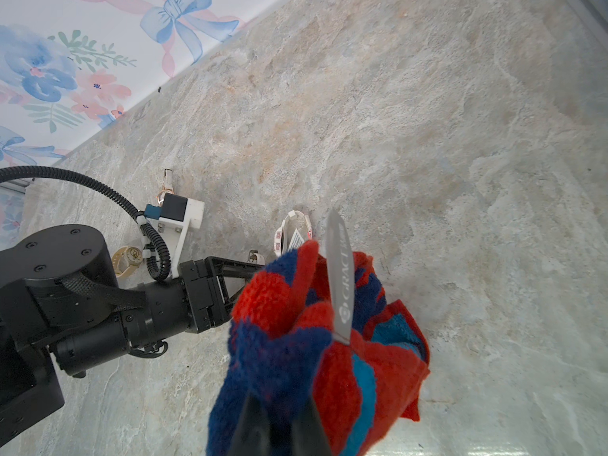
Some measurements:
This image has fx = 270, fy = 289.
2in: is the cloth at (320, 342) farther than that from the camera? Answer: yes
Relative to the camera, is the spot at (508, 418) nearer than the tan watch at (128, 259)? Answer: yes
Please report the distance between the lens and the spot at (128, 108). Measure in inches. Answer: approximately 23.9in
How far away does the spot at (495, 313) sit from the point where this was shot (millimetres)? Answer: approximately 257mm
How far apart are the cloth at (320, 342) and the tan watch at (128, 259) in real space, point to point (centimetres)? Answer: approximately 45.8cm
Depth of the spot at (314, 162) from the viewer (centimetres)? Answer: approximately 36.7cm
